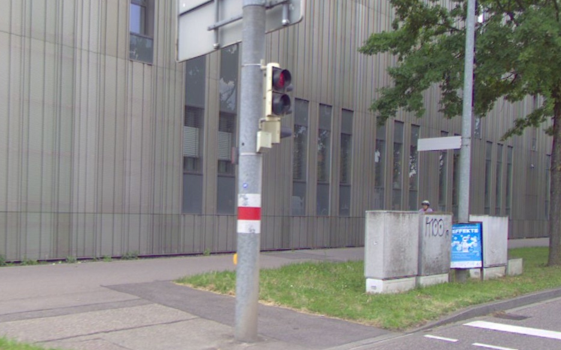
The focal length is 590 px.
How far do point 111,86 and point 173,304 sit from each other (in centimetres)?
715

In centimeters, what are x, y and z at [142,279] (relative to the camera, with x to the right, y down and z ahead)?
(-257, 188, 1080)

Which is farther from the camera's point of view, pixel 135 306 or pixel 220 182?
pixel 220 182

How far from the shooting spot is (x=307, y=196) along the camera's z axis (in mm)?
20000

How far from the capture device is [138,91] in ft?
48.3

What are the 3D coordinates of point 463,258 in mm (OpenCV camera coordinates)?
(3545, 1621, 12530)

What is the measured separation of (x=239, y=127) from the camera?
17599 millimetres

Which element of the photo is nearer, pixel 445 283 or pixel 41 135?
pixel 445 283

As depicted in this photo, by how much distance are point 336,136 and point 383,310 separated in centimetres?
1290

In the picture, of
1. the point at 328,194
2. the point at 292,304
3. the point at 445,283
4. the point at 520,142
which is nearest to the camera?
the point at 292,304

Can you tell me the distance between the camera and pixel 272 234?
61.1ft

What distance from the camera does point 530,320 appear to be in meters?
8.97

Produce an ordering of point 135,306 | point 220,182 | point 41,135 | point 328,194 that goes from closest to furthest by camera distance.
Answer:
point 135,306 → point 41,135 → point 220,182 → point 328,194

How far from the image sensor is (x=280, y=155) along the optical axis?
62.3ft

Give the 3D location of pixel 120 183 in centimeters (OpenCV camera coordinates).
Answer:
(-394, 19, 1423)

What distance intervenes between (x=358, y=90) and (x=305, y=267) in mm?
10534

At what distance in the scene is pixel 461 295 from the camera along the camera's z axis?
10.2 meters

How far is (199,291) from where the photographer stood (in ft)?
32.5

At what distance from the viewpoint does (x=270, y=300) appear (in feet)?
31.2

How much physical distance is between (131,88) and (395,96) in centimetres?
738

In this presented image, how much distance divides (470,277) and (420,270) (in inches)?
83.7

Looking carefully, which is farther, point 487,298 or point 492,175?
point 492,175

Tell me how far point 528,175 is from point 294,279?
88.2 feet
